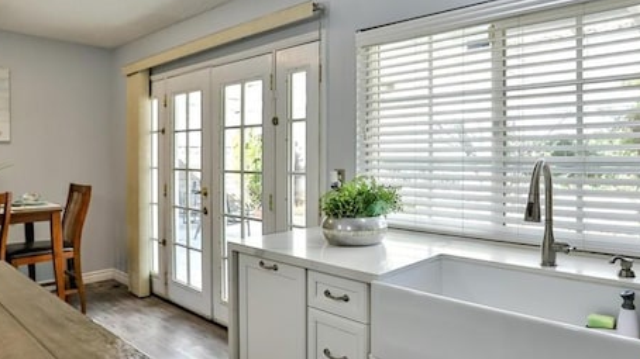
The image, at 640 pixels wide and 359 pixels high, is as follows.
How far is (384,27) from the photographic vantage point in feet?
7.21

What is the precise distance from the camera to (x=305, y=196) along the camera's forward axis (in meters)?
2.72

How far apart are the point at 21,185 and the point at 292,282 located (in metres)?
3.53

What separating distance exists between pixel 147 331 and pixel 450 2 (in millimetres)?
2907

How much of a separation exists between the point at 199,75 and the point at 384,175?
1907 millimetres

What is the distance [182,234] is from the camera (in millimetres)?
3850

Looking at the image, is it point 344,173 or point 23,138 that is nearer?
point 344,173

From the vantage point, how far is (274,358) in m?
1.87

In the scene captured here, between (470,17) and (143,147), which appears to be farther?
(143,147)

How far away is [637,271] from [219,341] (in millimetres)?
2521

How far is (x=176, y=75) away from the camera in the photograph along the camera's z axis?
3793 mm

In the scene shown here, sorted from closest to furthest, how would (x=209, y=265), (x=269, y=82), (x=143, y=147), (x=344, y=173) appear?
(x=344, y=173), (x=269, y=82), (x=209, y=265), (x=143, y=147)

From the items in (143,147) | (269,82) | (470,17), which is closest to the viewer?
(470,17)

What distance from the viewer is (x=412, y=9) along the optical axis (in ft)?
6.90

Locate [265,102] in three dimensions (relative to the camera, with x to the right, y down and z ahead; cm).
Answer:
(-34, -50, 294)

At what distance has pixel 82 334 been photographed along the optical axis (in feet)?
2.85

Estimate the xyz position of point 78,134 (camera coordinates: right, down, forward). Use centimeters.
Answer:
(-227, -44, 457)

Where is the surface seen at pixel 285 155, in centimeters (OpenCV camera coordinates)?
(-20, -15, 283)

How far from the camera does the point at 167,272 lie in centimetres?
401

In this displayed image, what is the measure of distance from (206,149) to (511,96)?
2363 mm

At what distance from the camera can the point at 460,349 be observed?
1.24 m

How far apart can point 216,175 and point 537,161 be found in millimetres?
2386

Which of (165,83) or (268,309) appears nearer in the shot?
(268,309)
